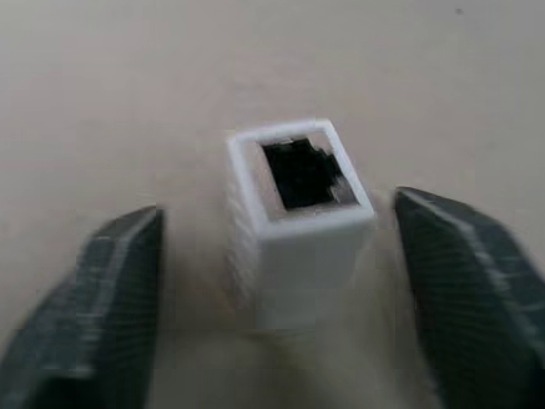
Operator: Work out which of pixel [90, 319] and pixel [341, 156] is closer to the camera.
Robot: Pixel [90, 319]
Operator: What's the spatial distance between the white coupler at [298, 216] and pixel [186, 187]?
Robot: 4 cm
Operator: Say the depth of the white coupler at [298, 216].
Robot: 8 cm
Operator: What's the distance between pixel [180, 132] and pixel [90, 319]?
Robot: 7 cm
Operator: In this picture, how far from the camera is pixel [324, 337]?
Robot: 9 cm
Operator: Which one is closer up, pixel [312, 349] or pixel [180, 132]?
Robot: Pixel [312, 349]
